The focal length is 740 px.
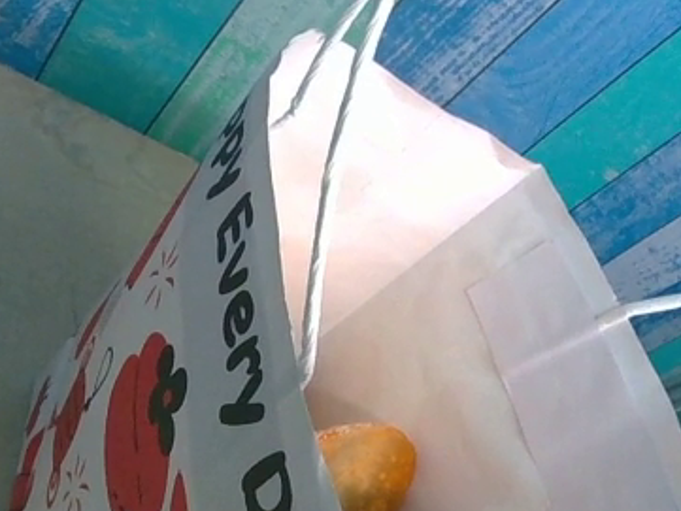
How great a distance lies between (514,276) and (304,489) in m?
0.176

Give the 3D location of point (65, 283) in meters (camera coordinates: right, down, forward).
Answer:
(-0.172, 0.017, 0.443)

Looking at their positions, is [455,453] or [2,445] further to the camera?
[2,445]

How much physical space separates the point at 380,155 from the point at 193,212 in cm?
9.2

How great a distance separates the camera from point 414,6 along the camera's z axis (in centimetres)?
56.0

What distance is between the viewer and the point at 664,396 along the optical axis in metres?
0.254

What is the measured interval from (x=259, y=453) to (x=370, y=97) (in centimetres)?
14.6

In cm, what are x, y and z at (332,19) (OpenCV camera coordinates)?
(-0.7, -17.2, 55.7)

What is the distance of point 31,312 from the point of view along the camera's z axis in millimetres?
414

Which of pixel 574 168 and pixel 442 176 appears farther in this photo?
pixel 574 168

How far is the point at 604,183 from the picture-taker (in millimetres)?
719

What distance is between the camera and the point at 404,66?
23.42 inches

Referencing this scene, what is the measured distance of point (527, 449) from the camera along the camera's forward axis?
10.31 inches

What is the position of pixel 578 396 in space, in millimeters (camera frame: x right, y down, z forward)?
(80, 49, 261)

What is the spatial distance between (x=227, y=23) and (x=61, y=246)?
0.208 metres

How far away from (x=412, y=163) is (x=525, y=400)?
0.319 feet

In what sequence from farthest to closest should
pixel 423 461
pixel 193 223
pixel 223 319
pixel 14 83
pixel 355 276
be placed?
pixel 14 83
pixel 355 276
pixel 423 461
pixel 193 223
pixel 223 319

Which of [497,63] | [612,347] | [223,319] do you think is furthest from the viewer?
[497,63]

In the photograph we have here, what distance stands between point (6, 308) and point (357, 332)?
210 millimetres

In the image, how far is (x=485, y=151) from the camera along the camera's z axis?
29.2 cm

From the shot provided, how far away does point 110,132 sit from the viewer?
55.3cm

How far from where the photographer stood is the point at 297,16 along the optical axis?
550mm

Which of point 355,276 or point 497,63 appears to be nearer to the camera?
point 355,276
